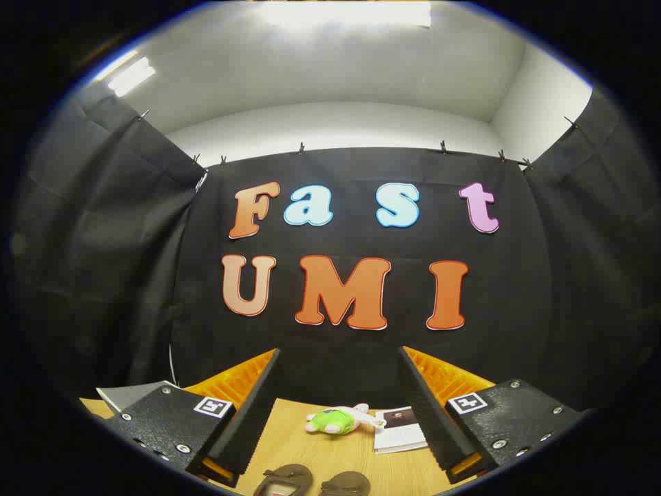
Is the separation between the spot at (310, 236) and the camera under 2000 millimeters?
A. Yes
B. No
A. Yes
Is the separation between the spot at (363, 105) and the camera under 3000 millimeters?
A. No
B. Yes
B. Yes
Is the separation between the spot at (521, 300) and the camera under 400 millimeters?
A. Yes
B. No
B. No
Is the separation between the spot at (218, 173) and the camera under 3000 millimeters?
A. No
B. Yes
B. Yes
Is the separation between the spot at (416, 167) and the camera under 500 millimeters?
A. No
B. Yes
A. No
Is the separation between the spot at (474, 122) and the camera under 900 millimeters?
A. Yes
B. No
B. No
